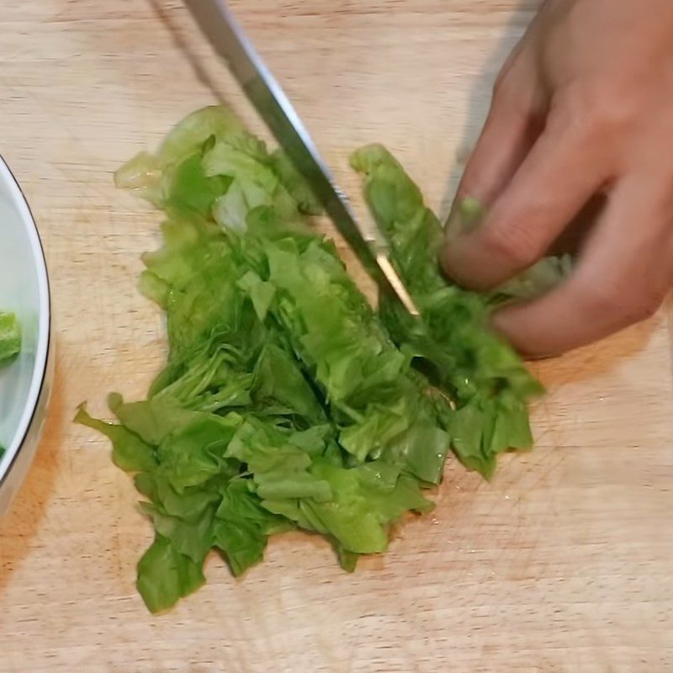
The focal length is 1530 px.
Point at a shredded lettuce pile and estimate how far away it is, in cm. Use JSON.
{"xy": [294, 363], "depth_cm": 59.8}
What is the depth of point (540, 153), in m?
0.577
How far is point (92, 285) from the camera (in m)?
0.619
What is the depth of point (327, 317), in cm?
59.3
